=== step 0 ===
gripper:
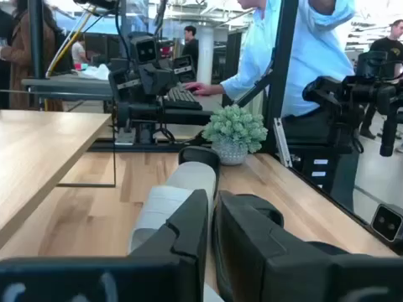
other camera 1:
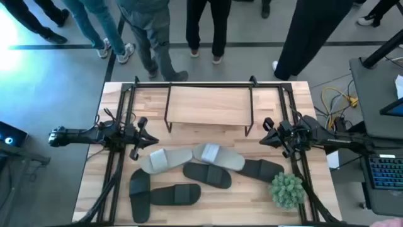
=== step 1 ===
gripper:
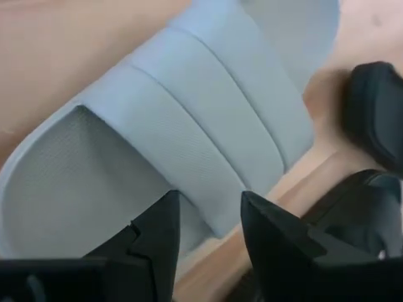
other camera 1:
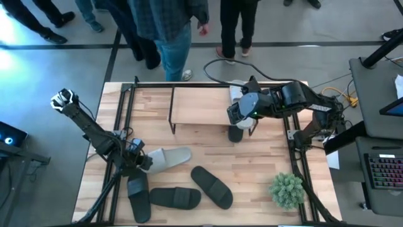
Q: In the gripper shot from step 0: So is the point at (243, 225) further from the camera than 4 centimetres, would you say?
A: yes
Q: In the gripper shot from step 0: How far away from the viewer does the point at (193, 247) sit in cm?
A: Roughly 6.1 centimetres.
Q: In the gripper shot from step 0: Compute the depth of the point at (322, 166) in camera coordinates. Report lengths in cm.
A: About 88.7 centimetres from the camera.
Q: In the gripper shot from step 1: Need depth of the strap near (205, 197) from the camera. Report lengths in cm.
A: 12.7 centimetres, roughly.
